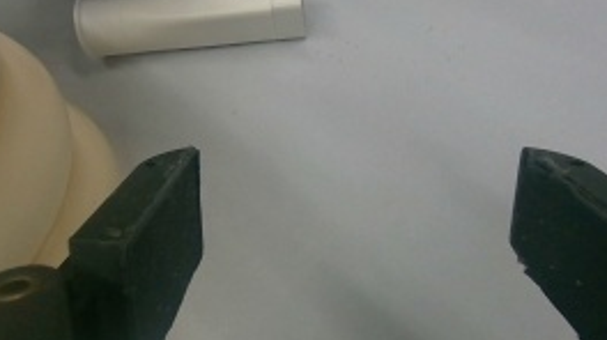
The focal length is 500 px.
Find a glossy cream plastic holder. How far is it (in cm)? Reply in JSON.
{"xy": [240, 10], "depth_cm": 19.0}
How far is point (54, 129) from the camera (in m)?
0.13
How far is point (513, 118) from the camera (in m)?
0.17
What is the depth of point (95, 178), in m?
0.15
